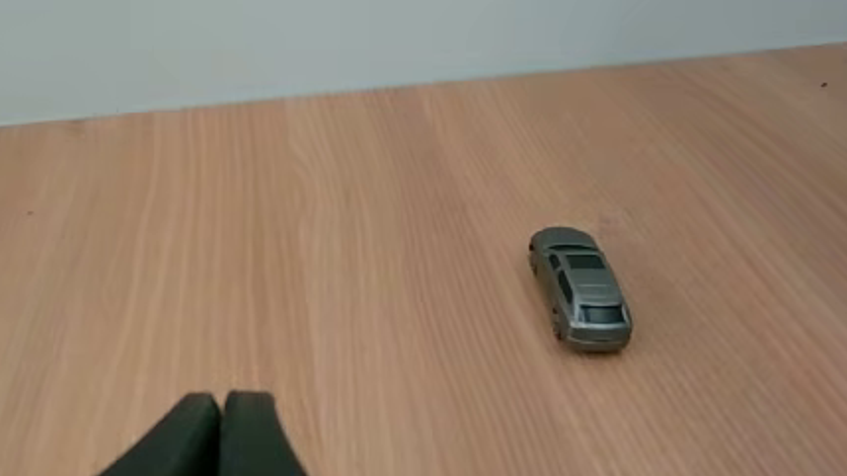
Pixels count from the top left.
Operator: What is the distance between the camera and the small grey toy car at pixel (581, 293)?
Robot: approximately 291 mm
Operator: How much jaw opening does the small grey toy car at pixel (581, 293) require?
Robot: approximately 27 mm
